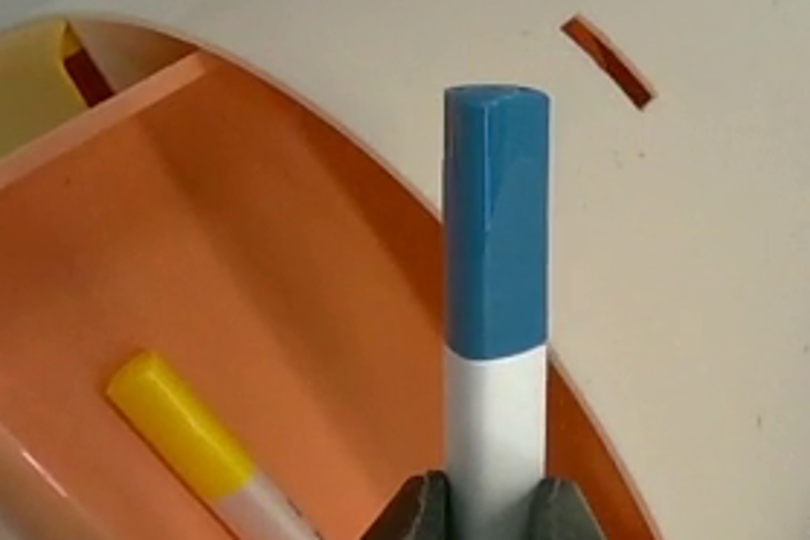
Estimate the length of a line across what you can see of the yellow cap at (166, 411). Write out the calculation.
True span ≈ 3.2 cm
Edge pixels: (124, 365), (237, 490)
Span in pixels = √((237 − 124)² + (490 − 365)²) = 169 px
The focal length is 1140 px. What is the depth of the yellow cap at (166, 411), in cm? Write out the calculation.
Depth = focal length × true span ÷ span in pixels = 1140 × 3.2 ÷ 169 = 21.6 cm
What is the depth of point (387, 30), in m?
0.205
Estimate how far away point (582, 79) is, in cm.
21.4
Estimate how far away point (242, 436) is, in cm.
23.4
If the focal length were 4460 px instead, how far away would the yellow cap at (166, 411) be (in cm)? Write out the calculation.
Depth = focal length × true span ÷ span in pixels = 4460 × 3.2 ÷ 169 = 84.4 cm
